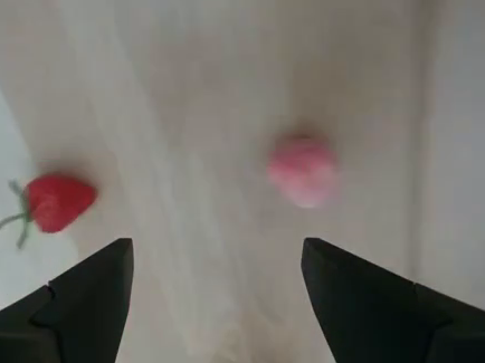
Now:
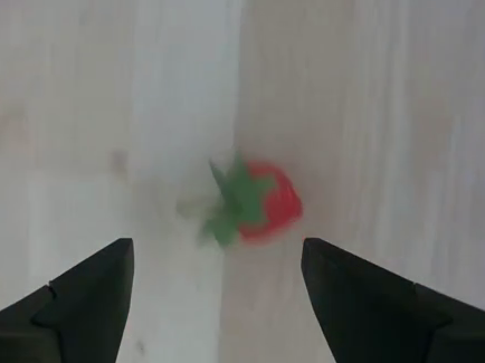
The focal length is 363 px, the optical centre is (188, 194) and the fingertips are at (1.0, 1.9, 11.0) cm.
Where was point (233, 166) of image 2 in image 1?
[29, 182]
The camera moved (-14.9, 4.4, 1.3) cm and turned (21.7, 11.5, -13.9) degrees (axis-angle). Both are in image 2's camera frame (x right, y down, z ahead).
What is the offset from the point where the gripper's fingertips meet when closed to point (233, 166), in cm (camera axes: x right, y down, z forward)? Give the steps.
In image 1: (29, 182)
Lens distortion: small
Corrected for the turn = (29, 182) rotated by (-21.7, -11.5, 13.9) degrees = (-86, 275)
Disparity in x = -86 - 233 = -319 px
Pixels from centre = -86 - 188 = -274 px
Depth = (focal length * move right - pixels from centre * move ahead) / disparity = (363 * (-14.9) - (-274) * 1.3) / (-319) = (-5408.7 - (-356.2)) / (-319) = -5052.5 / (-319) = 15.8 cm
Right of the camera = (x - centre x) * depth / focal length = (233 - 188) * 15.8 / 363 = 2.0 cm
Down from the camera = (y - centre y) * depth / focal length = (166 - 194) * 15.8 / 363 = -1.2 cm
From the fingertips = (right, down, depth) - fingertips = (2.0, -1.2, 15.8) - (1.0, 1.9, 11.0) = (1.0, -3.1, 4.8) cm
Between the fingers? no
